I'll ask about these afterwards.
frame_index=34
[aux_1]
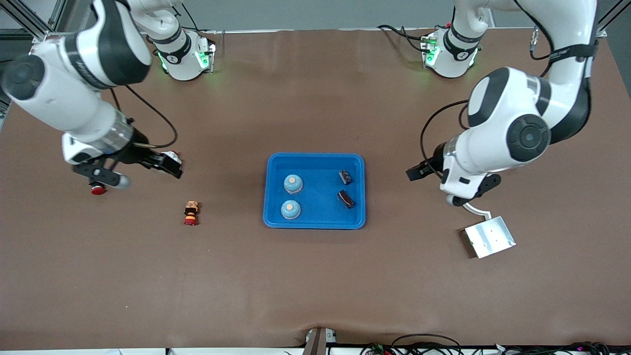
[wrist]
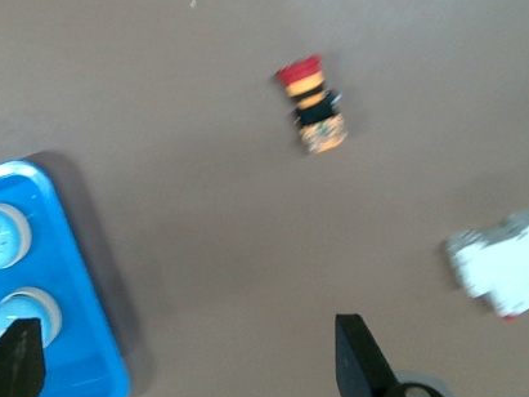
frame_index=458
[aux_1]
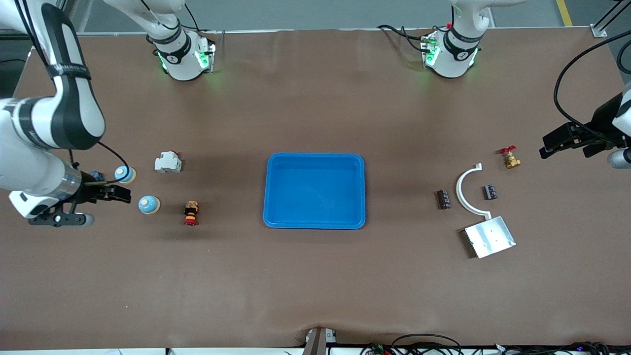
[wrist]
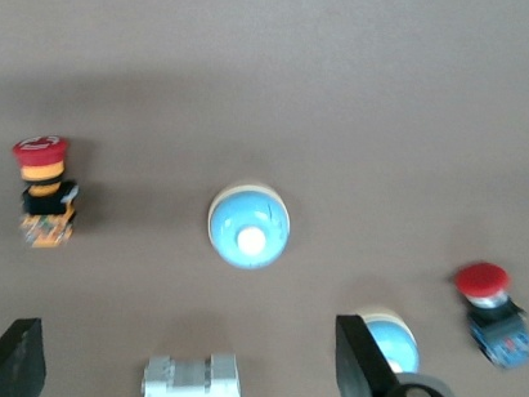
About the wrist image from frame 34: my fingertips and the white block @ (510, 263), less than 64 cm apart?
yes
